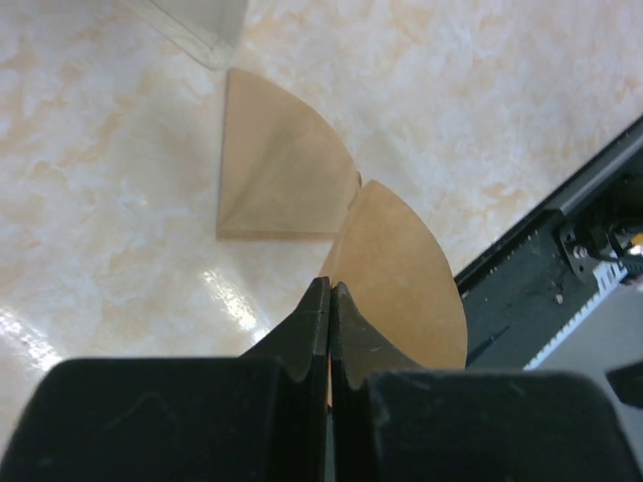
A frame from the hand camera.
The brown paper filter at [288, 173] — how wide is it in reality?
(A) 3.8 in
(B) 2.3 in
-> (A) 3.8 in
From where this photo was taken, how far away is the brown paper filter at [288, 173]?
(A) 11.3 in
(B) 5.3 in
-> (A) 11.3 in
